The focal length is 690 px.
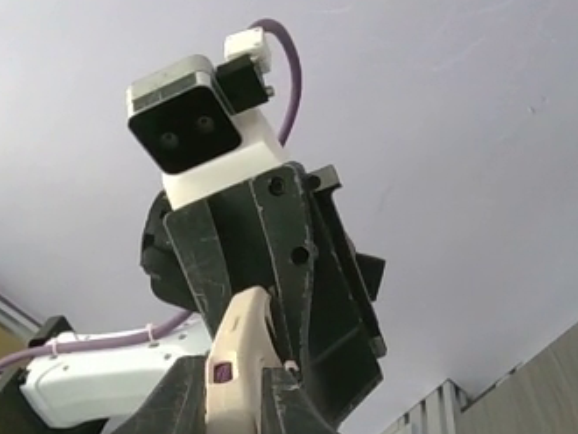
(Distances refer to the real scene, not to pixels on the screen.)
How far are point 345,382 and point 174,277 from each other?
14.6 centimetres

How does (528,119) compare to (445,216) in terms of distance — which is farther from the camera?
(445,216)

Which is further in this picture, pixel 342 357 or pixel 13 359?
pixel 13 359

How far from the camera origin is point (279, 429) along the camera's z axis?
3.89 inches

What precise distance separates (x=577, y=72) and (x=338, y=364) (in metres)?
0.512

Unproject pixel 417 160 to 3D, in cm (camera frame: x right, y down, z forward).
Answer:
(13.3, -5.7, 73.4)

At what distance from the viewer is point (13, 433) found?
0.503 meters

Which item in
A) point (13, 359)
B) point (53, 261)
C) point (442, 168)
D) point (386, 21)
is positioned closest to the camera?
point (13, 359)

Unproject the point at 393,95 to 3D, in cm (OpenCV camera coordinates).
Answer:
(10.3, -12.0, 71.2)

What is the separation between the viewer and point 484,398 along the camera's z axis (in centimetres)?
75.1

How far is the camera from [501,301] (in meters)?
0.783

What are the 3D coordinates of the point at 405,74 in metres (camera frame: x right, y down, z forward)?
(0.113, -0.138, 0.702)

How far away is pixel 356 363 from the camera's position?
0.286 m

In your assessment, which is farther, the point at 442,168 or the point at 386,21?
the point at 442,168

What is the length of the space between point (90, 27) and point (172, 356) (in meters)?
0.415

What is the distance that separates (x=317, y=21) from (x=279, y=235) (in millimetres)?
458

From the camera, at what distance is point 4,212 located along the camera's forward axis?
32.32 inches

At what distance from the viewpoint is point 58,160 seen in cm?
78.4

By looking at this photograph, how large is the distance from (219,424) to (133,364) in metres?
0.341

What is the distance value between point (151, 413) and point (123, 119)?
26.94 inches

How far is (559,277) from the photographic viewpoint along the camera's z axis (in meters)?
0.761

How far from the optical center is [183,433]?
0.097 metres

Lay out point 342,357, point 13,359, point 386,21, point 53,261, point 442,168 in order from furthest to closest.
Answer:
1. point 53,261
2. point 442,168
3. point 386,21
4. point 13,359
5. point 342,357
